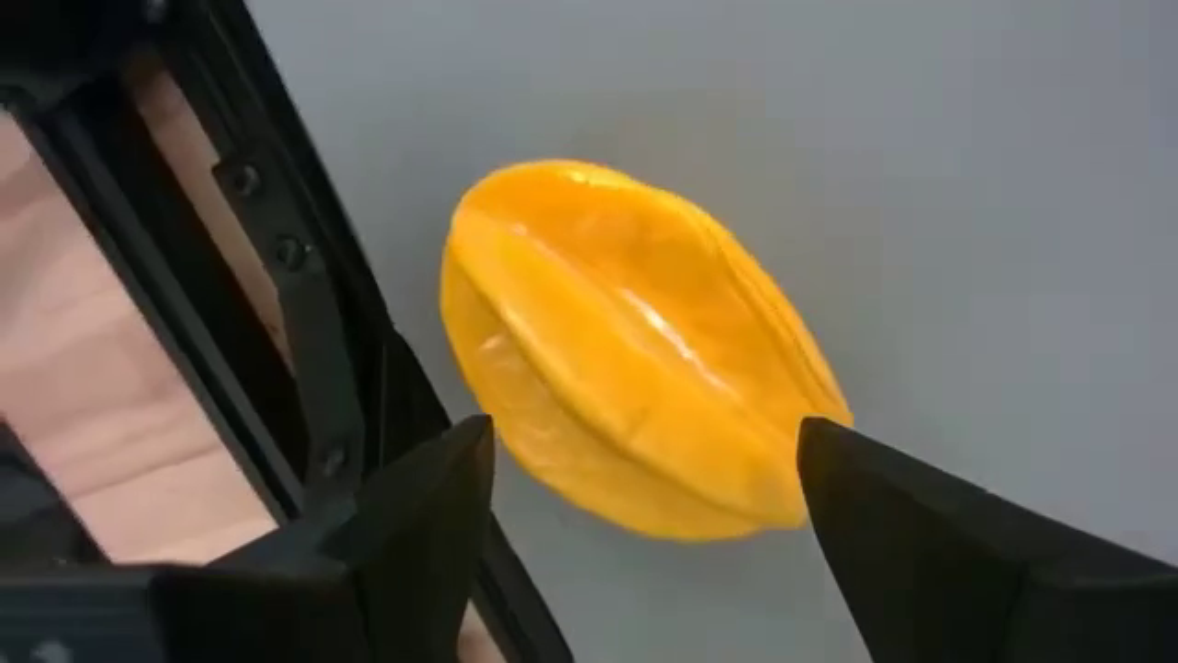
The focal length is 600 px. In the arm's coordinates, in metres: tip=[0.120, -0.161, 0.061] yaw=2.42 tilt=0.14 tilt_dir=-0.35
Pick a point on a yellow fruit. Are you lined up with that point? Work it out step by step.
Yellow fruit: pixel (634, 350)
Spot straight below the gripper: (650, 434)
Gap right in the picture ≈ -0.004 m
Gap up in the picture ≈ 0.012 m
Picture right, in the arm's axes = (cos(yaw), sin(yaw)) = (cos(2.42), sin(2.42)) = (-0.751, 0.661)
Picture up, in the arm's axes = (-sin(yaw), cos(yaw)) = (-0.661, -0.751)
Move = gap right × picture right + gap up × picture up = -0.004 × (-0.751, 0.661) + 0.012 × (-0.661, -0.751) = (-0.005, -0.012) m
New position = tip + move = (0.120, -0.161) + (-0.005, -0.012) = (0.115, -0.173) m
Distance to move = √((-0.005)² + (-0.012)²) = 0.013 m
Lined up (within 0.02 m)? 0.013 < 0.02, so yes
